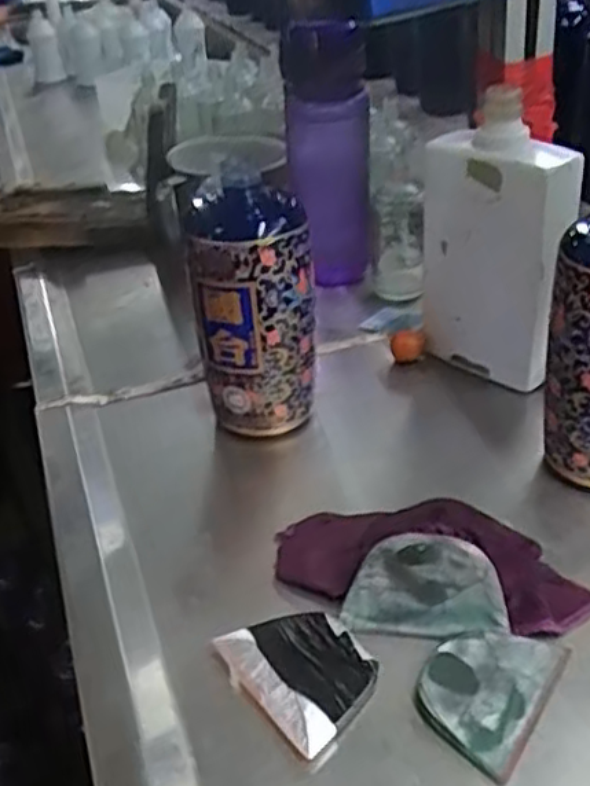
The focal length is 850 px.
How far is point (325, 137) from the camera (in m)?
0.74
